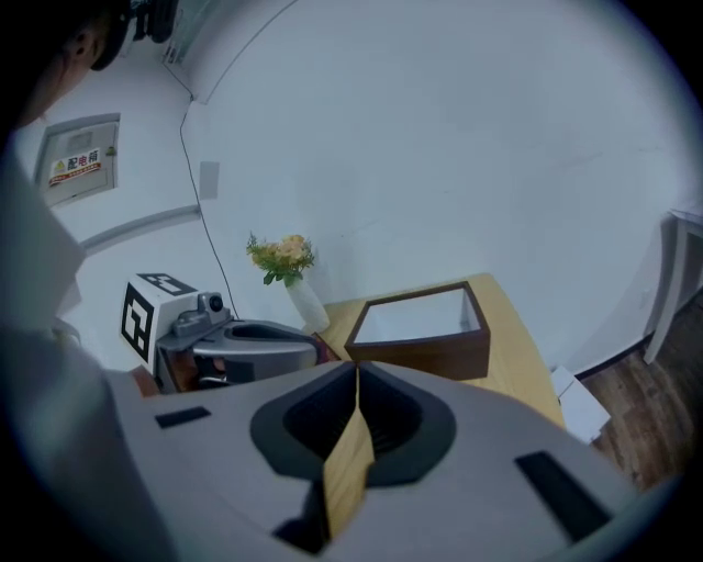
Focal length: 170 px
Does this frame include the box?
yes
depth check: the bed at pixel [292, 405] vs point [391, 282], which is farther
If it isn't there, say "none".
none
